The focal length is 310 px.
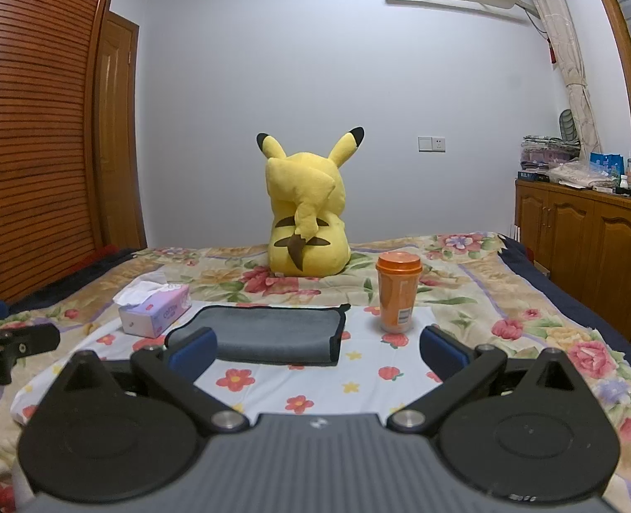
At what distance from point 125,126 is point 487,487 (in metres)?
2.31

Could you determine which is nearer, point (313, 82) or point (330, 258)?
point (330, 258)

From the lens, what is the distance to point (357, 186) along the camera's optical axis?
1798mm

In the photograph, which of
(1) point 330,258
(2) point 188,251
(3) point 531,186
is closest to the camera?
(1) point 330,258

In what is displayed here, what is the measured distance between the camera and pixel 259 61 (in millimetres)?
1621

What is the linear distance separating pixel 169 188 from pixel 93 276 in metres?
1.27

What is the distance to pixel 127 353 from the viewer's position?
18.24 inches

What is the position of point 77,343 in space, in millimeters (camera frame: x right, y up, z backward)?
(-507, -183, -490)

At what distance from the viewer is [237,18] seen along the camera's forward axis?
153.3cm

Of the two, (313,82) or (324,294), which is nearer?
(324,294)

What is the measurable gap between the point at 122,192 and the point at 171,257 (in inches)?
43.04

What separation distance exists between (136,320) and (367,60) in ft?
5.90

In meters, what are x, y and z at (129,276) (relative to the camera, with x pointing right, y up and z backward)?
(-0.591, -0.064, -0.852)

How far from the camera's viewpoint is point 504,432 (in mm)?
45

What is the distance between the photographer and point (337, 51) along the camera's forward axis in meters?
1.57

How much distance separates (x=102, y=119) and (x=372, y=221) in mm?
1851

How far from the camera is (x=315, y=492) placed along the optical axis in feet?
0.12

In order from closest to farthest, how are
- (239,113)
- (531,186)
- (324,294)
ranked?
(324,294)
(531,186)
(239,113)

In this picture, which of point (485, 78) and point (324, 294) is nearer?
point (324, 294)

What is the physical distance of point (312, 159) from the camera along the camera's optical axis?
861 millimetres

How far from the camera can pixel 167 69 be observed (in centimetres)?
166.6

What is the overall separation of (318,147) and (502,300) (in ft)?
4.64

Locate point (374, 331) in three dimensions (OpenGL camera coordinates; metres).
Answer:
(0.107, -0.136, -0.543)
